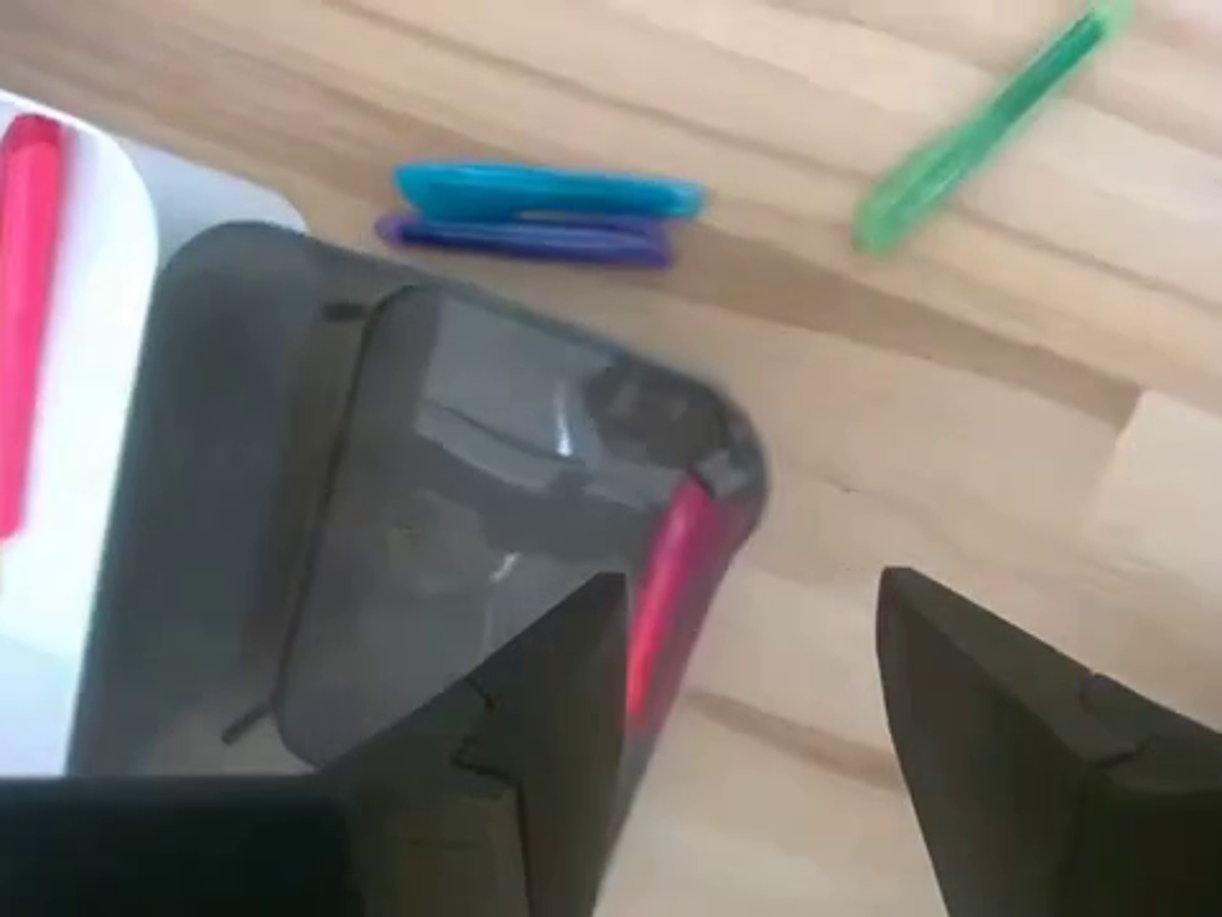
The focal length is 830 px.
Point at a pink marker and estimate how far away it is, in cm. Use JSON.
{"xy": [29, 177], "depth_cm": 24.3}
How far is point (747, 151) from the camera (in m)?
0.237
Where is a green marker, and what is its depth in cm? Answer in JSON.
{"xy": [910, 192], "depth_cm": 23.5}
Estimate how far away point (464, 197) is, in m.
0.240
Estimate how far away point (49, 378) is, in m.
0.269
